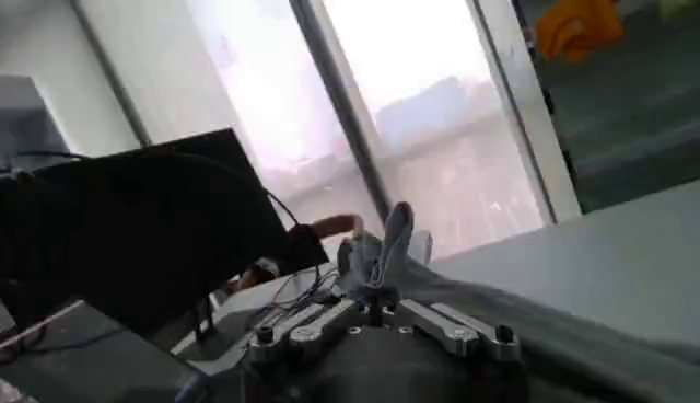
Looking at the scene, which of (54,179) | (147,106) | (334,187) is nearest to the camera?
(54,179)

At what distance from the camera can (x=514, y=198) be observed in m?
1.589

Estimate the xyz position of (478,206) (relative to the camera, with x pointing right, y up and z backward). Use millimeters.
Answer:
(585, -1, -1655)

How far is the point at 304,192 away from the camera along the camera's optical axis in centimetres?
193.9

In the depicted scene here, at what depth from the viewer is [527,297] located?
0.416 metres

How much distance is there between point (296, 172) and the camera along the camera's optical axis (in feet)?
6.313

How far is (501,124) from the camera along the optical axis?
1527mm

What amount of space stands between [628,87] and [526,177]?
0.474 meters

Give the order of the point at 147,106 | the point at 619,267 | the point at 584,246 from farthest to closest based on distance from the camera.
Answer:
the point at 147,106, the point at 584,246, the point at 619,267

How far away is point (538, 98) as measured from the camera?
0.902 metres

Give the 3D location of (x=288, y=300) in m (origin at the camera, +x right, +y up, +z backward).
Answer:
(-0.130, -0.195, -0.747)

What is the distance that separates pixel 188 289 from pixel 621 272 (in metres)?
0.664

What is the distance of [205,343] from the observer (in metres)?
0.709

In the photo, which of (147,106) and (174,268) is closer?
(174,268)

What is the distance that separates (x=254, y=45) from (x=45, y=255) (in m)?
1.559

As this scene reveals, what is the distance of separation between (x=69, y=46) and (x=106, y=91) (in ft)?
1.099

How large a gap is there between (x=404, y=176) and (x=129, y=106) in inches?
65.21

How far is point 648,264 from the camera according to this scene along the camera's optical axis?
382mm

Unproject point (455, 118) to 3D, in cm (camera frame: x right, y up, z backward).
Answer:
(45.9, 38.3, -158.4)

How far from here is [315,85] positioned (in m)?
1.774

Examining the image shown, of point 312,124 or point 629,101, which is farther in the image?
point 312,124

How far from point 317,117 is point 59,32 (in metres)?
1.675
